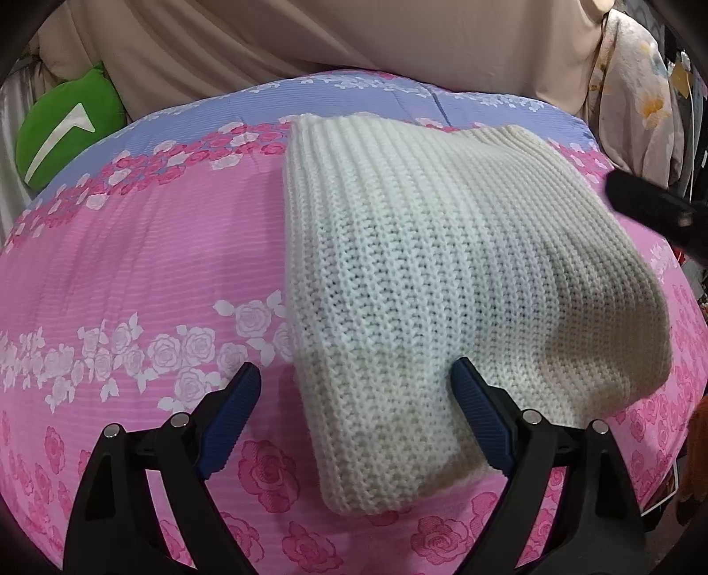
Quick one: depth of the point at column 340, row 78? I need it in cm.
That's 37.2 cm.
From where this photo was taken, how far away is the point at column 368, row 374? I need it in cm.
The depth is 9.9 cm.
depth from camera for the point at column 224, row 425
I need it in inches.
Roughly 3.0 in from the viewpoint.
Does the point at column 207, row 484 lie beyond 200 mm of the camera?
no
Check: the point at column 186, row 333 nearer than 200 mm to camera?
yes
